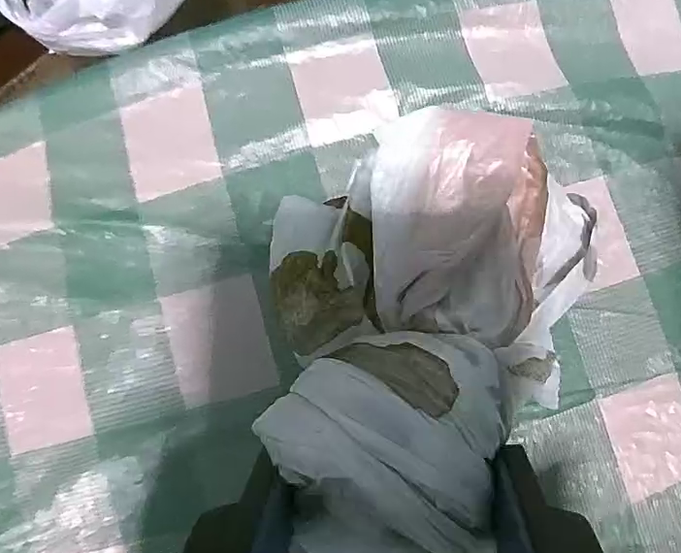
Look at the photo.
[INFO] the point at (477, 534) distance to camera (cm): 10.4
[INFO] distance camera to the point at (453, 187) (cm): 12.2
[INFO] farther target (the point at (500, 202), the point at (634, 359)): point at (634, 359)
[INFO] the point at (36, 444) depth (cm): 16.1
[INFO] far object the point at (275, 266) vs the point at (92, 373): point at (92, 373)
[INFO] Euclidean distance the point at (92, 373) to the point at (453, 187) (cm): 12.0
